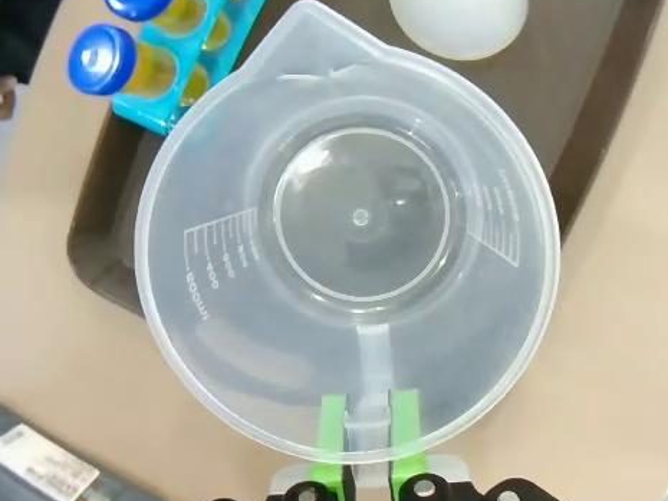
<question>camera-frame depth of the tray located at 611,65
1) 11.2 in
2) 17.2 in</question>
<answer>1)</answer>
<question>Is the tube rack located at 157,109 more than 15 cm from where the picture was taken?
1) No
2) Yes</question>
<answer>2)</answer>
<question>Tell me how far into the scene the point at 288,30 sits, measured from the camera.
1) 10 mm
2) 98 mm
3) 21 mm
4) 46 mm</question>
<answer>2)</answer>
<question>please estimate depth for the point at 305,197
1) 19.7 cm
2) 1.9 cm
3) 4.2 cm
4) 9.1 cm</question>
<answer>1)</answer>
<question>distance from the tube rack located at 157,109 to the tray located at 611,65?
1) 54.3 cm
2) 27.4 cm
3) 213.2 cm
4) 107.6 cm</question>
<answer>2)</answer>
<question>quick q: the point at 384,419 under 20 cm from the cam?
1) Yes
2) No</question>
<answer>1)</answer>
